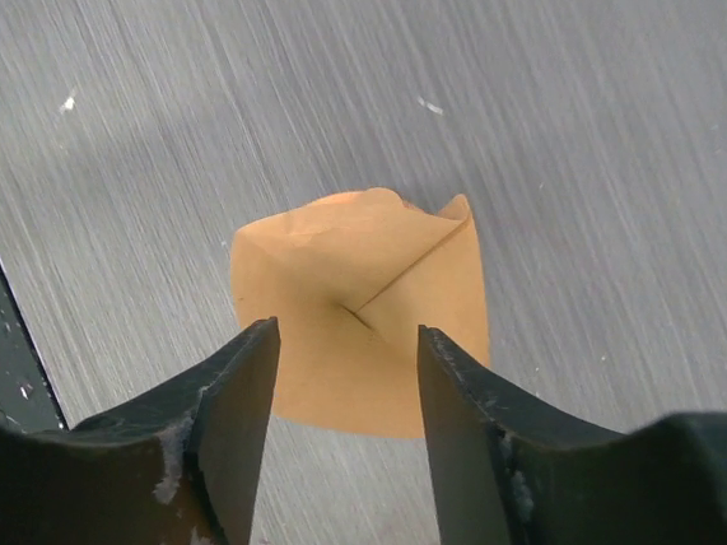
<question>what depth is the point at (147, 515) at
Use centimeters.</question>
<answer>6.1 centimetres</answer>
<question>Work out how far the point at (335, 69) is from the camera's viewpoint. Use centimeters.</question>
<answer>40.4 centimetres</answer>
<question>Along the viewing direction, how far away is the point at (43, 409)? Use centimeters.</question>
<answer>39.8 centimetres</answer>
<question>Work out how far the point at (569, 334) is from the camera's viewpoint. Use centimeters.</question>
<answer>41.9 centimetres</answer>
